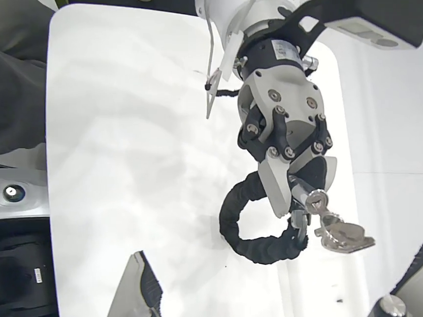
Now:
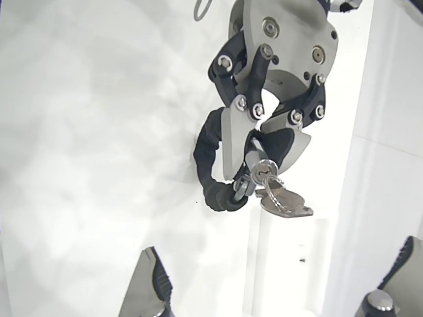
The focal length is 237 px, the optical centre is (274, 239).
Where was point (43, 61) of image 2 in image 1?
[87, 178]
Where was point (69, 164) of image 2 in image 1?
[117, 255]
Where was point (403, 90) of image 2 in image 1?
[392, 121]
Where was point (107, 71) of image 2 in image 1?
[139, 175]
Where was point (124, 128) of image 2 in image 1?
[157, 216]
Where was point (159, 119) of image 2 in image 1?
[184, 202]
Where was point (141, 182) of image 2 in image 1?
[177, 258]
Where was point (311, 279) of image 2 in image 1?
out of view
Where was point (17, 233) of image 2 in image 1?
out of view
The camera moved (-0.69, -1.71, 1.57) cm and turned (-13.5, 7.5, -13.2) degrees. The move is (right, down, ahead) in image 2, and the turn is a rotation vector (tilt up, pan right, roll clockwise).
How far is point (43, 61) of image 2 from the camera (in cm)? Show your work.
Same point in image 1: (87, 178)
Lens distortion: too large to triangulate
Depth ≈ 27.6 cm
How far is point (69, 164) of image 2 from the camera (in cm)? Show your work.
Same point in image 1: (117, 255)
Lens distortion: too large to triangulate
Depth ≈ 32.0 cm
